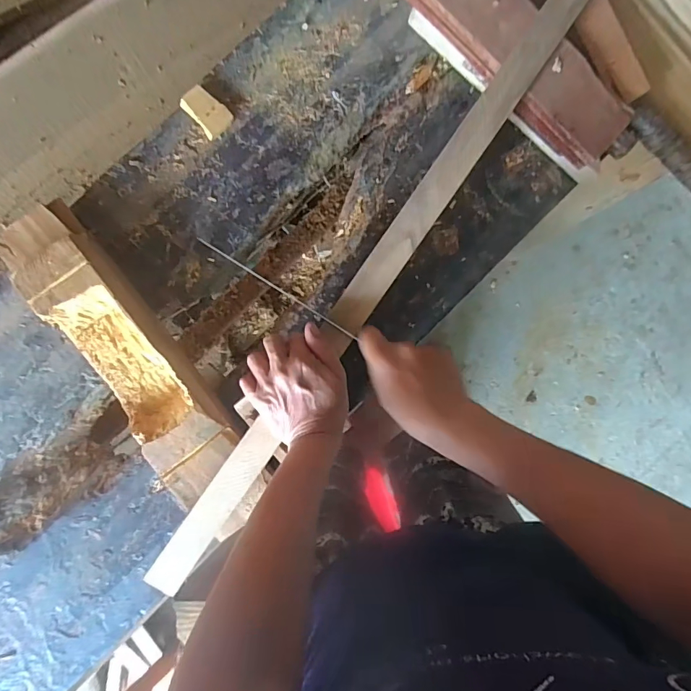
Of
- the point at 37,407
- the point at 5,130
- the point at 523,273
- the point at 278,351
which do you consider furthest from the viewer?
the point at 523,273

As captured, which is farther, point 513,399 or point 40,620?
point 513,399

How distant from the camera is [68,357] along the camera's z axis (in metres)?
0.513

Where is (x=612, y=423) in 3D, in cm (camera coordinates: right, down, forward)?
(76.5, 22.3, 127.9)

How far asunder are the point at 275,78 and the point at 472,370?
0.929 metres

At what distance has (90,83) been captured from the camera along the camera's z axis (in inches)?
30.55

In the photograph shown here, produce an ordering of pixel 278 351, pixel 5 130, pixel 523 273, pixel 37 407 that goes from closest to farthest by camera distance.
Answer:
1. pixel 278 351
2. pixel 37 407
3. pixel 5 130
4. pixel 523 273

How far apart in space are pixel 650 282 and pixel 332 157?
3.844 ft

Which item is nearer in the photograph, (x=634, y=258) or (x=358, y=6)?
(x=358, y=6)

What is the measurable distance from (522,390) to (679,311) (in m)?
0.531

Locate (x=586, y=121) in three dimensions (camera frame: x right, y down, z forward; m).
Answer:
(0.260, -0.242, 0.482)

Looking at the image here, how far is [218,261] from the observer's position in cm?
52.7

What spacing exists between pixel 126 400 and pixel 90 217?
0.217 metres

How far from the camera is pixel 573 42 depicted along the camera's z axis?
49.4cm

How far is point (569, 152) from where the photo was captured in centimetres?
49.6

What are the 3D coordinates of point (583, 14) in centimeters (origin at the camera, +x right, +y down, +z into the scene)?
(26.4, -36.8, 49.6)

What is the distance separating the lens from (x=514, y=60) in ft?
1.526

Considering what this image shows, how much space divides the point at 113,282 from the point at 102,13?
0.580 m

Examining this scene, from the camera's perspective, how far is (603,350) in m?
1.278

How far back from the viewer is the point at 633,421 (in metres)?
1.289

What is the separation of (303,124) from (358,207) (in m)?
0.115

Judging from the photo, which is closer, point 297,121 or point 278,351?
point 278,351

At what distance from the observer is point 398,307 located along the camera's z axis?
1.761 ft
